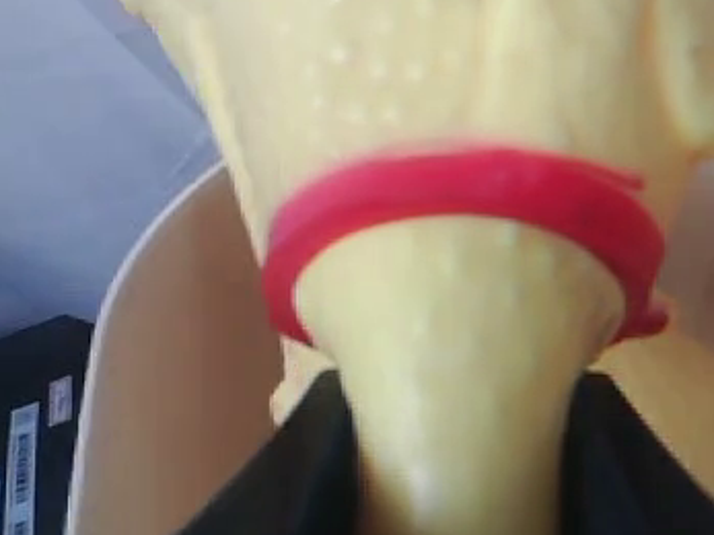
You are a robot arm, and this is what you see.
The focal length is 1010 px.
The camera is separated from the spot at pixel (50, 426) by 67.6 cm.
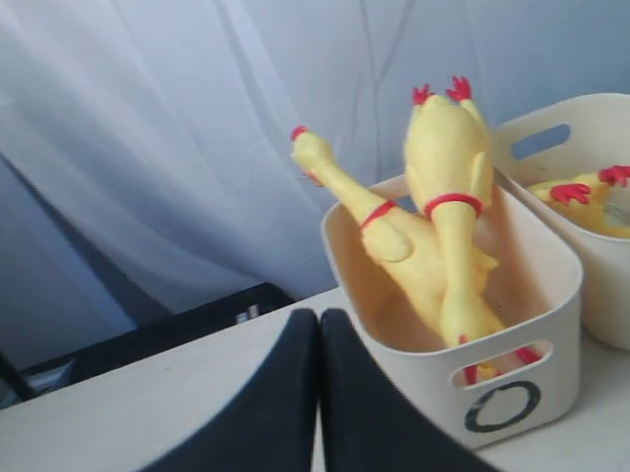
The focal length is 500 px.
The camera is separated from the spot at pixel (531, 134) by 63.4 cm.
